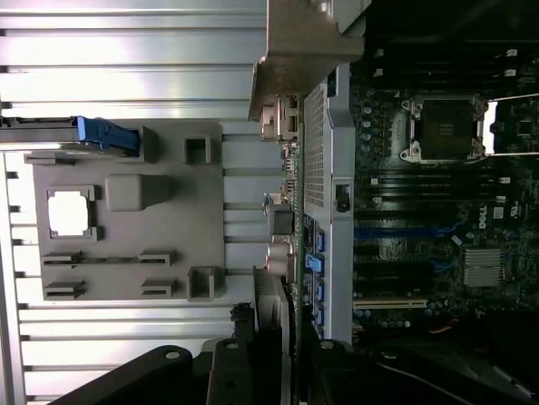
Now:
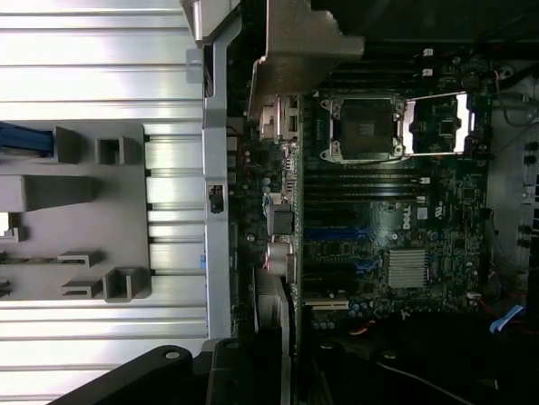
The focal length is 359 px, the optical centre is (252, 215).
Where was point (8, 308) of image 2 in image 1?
[81, 307]
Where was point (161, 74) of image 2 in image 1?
[241, 74]
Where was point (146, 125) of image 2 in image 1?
[223, 125]
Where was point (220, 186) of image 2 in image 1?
[345, 186]
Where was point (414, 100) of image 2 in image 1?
[496, 100]
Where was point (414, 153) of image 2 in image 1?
[494, 153]
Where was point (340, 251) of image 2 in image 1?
[417, 251]
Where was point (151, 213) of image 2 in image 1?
[226, 213]
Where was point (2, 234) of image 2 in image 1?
[81, 234]
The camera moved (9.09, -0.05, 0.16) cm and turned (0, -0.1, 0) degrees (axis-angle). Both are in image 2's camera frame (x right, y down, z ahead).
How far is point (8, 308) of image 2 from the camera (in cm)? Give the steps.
Match in image 1: (81, 307)
Lens distortion: small
Corrected for the turn = (81, 307) rotated by (0, 0.1, 0) degrees = (82, 307)
Disparity in x = 82 - 8 = 74 px
Pixels from centre = 82 - 252 = -170 px
Depth = (focal length × move right - pixels from centre × move ahead) / disparity = (359 × 9.09 - (-170) × 0.16) / 74 = (3263.31 - (-27.2)) / 74 = 3290.51 / 74 = 44.5 cm
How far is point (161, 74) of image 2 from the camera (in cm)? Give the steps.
Match in image 1: (241, 74)
Lens distortion: small
Corrected for the turn = (241, 74) rotated by (0, 0.1, 0) degrees = (242, 74)
Disparity in x = 242 - 161 = 81 px
Pixels from centre = 242 - 252 = -10 px
Depth = (focal length × move right - pixels from centre × move ahead) / disparity = (359 × 9.09 - (-10) × 0.16) / 81 = (3263.31 - (-1.6)) / 81 = 3264.91 / 81 = 40.3 cm
